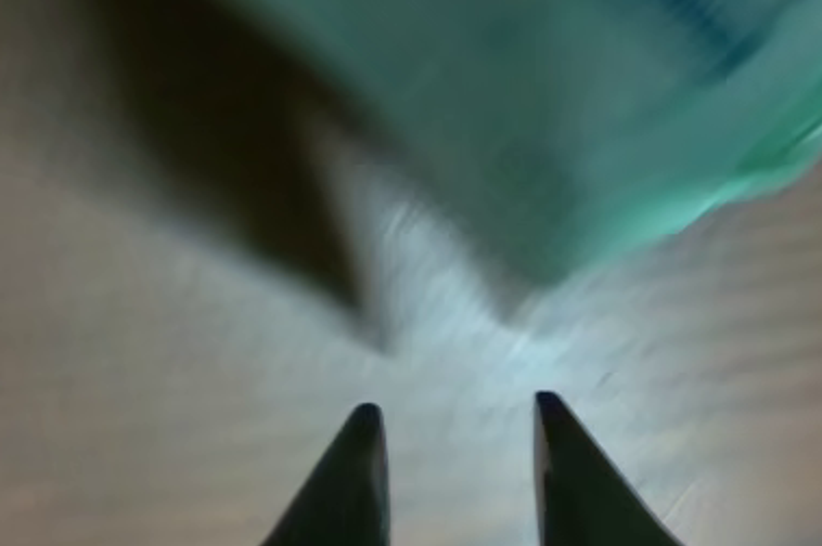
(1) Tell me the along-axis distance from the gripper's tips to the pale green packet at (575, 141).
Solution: Approx. 1.3 centimeters.
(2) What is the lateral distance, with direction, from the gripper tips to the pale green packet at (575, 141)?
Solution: Maybe 1.7 centimeters right.
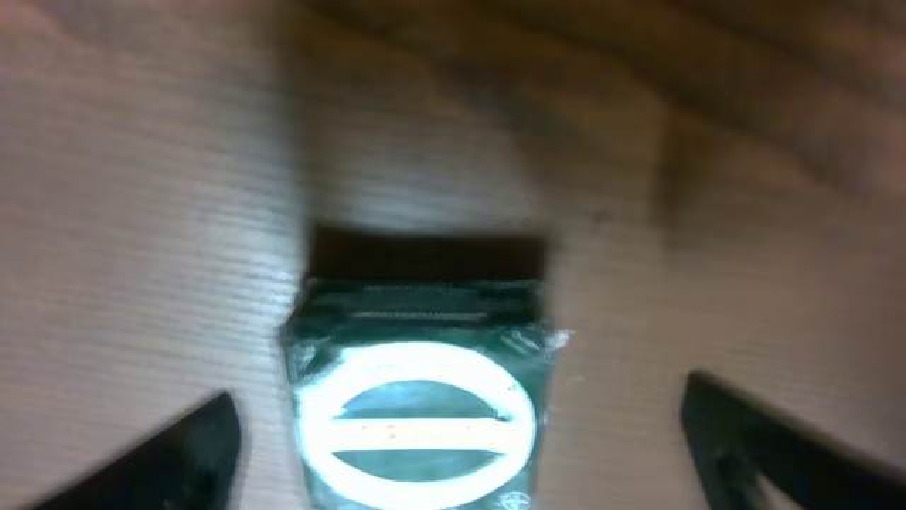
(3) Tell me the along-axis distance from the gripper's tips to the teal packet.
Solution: Approx. 1.0 centimeters.
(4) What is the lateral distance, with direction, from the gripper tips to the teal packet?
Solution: Maybe 0.6 centimeters left.
